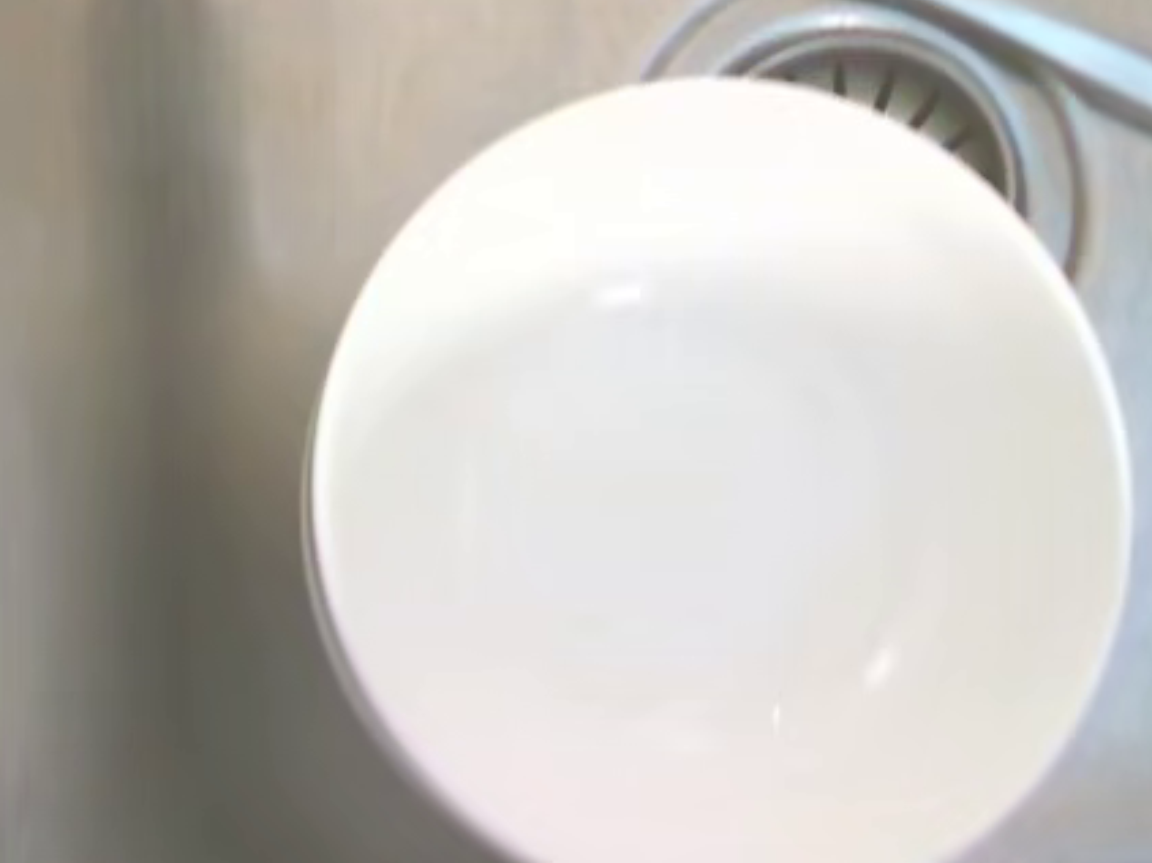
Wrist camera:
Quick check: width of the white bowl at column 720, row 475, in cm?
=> It measures about 15.9 cm.
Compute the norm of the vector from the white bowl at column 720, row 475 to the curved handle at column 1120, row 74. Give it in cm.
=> Close to 17.7 cm.
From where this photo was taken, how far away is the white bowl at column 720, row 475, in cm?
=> About 33.9 cm from the camera.
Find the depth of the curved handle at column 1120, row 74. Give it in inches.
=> About 16.7 in from the camera.
